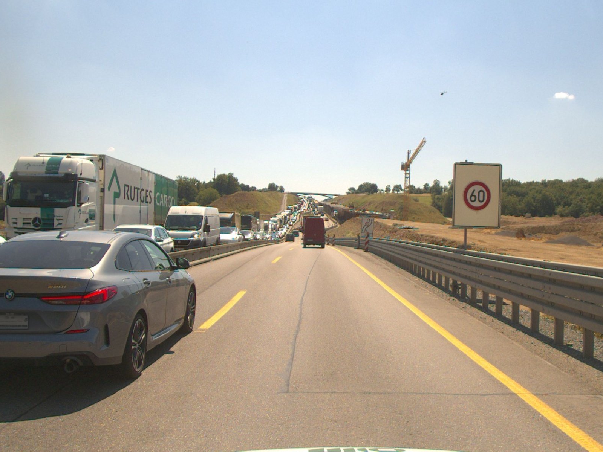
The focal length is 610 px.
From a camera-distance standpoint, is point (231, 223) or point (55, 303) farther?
point (231, 223)

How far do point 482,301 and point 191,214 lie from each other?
19211 millimetres

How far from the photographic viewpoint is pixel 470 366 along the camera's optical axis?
6.87 metres

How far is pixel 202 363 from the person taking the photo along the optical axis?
6.90m

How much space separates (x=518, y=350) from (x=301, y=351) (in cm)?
289

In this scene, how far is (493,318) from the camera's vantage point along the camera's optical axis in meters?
11.0

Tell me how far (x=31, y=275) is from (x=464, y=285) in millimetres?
11843

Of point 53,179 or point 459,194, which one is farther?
point 53,179

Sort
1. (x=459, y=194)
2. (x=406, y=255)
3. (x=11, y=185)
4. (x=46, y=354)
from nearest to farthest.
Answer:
(x=46, y=354)
(x=459, y=194)
(x=11, y=185)
(x=406, y=255)

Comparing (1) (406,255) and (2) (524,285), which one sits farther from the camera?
(1) (406,255)

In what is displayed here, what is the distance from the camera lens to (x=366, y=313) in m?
11.1

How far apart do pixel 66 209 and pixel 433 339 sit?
16549 mm

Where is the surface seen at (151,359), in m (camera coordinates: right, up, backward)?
(-1.73, -1.47, -7.09)

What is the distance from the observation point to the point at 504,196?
50.4ft

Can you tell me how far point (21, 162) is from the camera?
22015 millimetres

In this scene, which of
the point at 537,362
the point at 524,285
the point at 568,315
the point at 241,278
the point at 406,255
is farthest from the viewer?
the point at 406,255

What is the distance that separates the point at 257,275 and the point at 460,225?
6761 millimetres

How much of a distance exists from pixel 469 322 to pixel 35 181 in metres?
16.8

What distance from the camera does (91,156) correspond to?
24.2m

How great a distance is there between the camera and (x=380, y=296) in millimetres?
14028

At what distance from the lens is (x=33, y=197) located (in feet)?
74.8

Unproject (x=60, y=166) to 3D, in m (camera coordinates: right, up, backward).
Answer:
(-8.52, 2.01, -21.86)

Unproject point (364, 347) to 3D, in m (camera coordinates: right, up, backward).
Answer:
(0.80, -1.49, -7.76)
